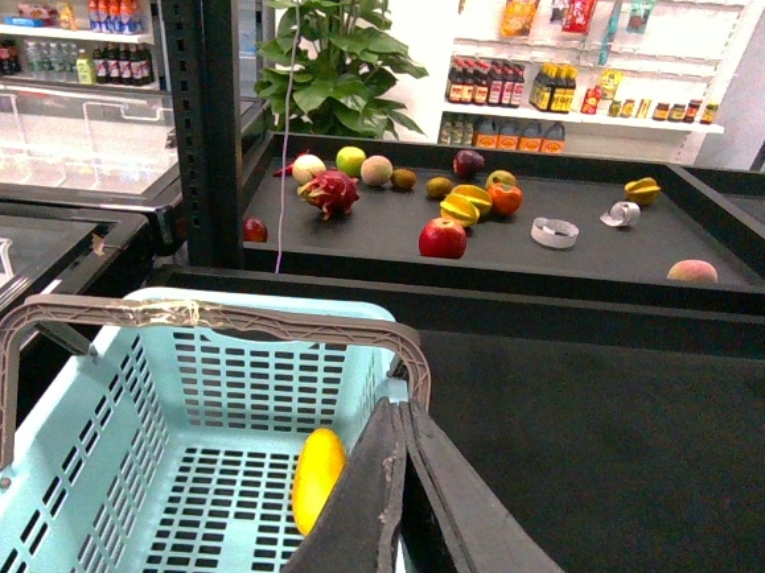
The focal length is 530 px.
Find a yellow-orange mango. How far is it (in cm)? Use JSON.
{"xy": [317, 479], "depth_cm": 53.4}
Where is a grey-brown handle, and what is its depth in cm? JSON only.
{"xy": [204, 318], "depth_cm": 33.0}
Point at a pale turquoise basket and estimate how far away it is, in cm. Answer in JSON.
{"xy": [79, 469], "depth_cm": 43.1}
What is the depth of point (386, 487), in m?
0.07
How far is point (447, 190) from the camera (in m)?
1.38
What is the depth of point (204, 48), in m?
0.71
